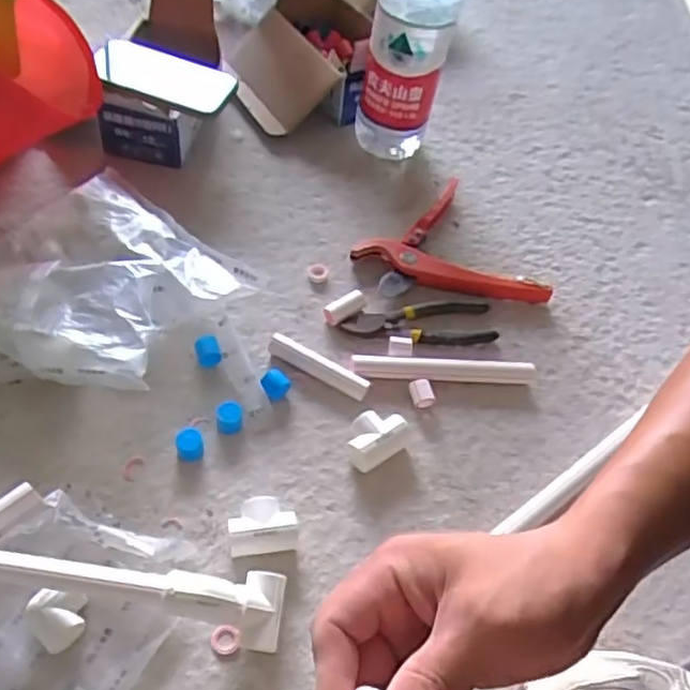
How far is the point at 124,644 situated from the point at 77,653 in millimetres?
33

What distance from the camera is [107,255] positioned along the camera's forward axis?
0.629 m

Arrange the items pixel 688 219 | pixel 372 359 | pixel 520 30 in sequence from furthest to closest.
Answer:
pixel 520 30 > pixel 688 219 > pixel 372 359

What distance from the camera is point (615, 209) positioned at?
0.839 m

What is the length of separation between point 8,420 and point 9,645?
19.6 centimetres

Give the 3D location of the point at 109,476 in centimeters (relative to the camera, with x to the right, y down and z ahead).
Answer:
(-19.8, 11.1, 54.3)

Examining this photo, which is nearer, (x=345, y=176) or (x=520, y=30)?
(x=345, y=176)

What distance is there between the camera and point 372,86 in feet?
2.493

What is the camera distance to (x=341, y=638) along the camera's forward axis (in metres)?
0.276

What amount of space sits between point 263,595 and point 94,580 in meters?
0.119

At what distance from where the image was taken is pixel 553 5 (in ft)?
3.739

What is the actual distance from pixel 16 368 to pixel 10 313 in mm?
52

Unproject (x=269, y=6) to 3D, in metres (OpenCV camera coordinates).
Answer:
(-0.097, -0.431, 0.851)

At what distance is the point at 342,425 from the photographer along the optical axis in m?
0.603

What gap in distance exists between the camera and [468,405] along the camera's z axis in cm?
63.7

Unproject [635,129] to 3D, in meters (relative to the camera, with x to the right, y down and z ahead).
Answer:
(0.409, -0.304, 0.956)

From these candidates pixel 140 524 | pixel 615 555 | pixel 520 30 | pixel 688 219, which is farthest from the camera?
pixel 520 30

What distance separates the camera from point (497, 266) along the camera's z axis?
2.458ft

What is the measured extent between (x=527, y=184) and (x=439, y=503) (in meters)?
0.459

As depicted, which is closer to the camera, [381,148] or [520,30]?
[381,148]

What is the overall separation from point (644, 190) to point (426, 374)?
44.7 centimetres

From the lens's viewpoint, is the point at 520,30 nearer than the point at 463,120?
No

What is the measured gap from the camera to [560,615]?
0.886 feet
